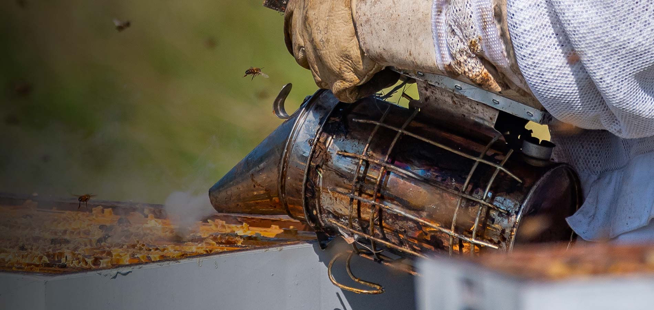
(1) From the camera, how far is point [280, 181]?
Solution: 0.60 meters.
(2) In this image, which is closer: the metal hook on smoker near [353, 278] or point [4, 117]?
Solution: The metal hook on smoker near [353, 278] is closer to the camera.
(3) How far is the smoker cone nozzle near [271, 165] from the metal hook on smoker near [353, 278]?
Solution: 0.11 meters
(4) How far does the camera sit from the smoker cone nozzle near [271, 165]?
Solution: About 0.60 meters from the camera.
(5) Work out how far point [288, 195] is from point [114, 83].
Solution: It's about 0.28 meters.
